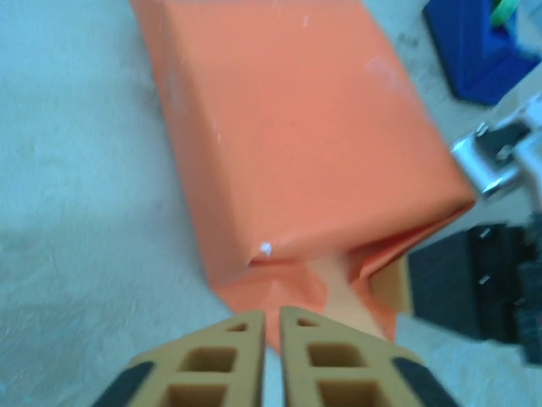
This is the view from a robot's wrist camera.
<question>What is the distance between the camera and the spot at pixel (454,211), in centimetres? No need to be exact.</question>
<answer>It's 20 cm away.</answer>
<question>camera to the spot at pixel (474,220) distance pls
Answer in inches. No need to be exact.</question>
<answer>I'd estimate 12 in.</answer>
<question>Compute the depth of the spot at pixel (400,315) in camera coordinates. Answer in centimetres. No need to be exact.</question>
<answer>The spot at pixel (400,315) sits about 23 cm away.</answer>
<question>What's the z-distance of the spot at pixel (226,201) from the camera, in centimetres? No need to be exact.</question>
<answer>I'd estimate 15 cm.</answer>
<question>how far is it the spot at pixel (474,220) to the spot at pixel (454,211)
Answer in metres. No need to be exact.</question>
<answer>Approximately 0.12 m.</answer>
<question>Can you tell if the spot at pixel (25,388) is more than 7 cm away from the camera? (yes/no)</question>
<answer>yes</answer>
